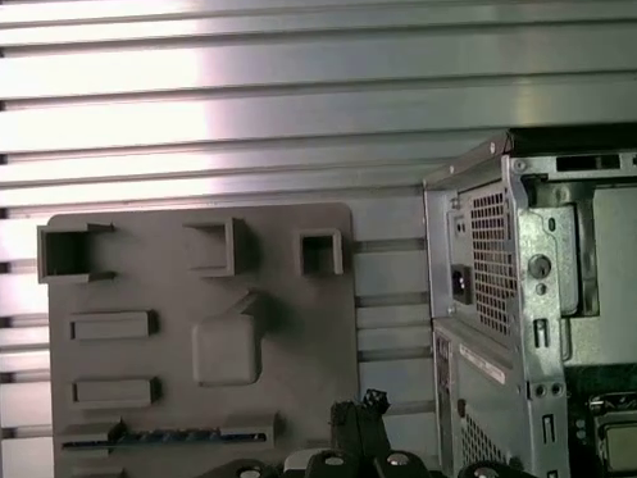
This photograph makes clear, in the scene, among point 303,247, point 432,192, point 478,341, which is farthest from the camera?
point 432,192

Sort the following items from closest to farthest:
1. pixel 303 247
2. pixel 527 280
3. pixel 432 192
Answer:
pixel 527 280 → pixel 303 247 → pixel 432 192

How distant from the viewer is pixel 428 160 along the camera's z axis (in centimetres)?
37.3

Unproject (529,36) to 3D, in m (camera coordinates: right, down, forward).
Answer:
(0.159, -0.153, 0.375)

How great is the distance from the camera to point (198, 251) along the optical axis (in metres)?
0.364

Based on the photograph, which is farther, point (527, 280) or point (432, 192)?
point (432, 192)

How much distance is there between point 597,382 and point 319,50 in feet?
1.022

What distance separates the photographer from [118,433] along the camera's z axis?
0.355 m

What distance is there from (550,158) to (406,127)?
177 mm

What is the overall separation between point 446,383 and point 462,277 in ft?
0.237

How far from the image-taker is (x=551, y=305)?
0.202 meters

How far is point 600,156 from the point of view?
207 millimetres

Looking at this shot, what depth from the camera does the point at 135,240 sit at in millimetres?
365

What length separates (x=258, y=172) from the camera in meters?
0.373

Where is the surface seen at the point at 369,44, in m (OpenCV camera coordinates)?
(0.038, -0.145, 0.374)

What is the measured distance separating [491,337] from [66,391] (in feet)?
0.956

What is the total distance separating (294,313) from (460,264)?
12.1 centimetres

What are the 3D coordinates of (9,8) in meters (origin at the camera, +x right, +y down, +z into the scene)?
(-0.231, -0.172, 0.373)

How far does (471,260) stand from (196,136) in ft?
0.697

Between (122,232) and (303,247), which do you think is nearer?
(303,247)

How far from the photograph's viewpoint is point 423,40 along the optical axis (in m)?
0.374

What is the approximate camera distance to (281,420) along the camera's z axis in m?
0.365
